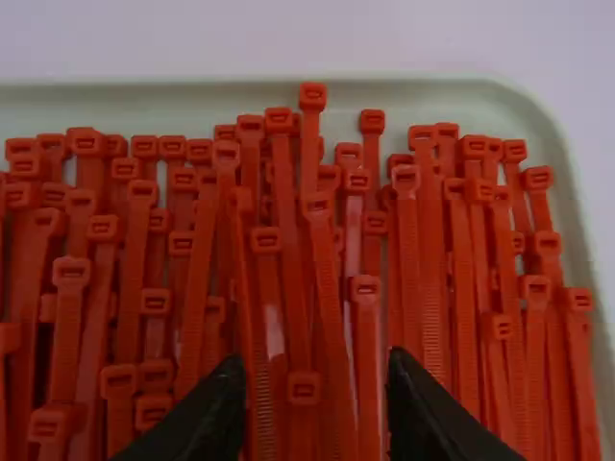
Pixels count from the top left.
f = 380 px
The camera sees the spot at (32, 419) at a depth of 96 millimetres.
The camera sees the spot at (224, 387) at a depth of 73 millimetres.
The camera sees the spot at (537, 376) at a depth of 120 millimetres.
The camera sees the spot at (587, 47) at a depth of 163 millimetres.
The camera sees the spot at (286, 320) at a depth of 113 millimetres.
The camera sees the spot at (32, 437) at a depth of 95 millimetres.
